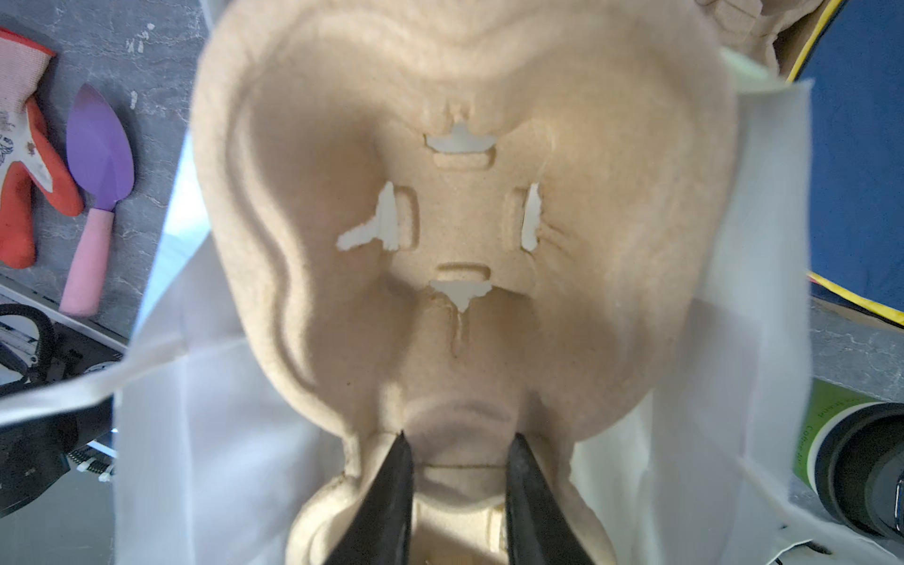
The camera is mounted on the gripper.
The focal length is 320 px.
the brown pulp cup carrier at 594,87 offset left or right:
Right by 2.8 cm
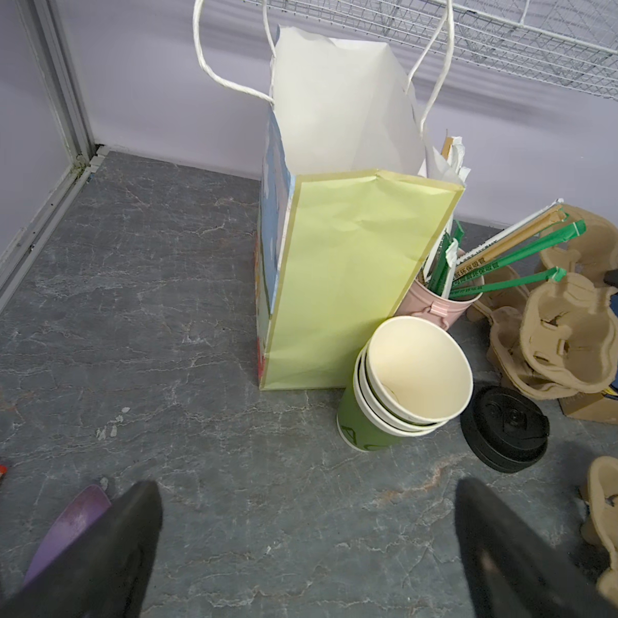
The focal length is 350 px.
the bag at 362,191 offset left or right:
Right by 3.9 cm
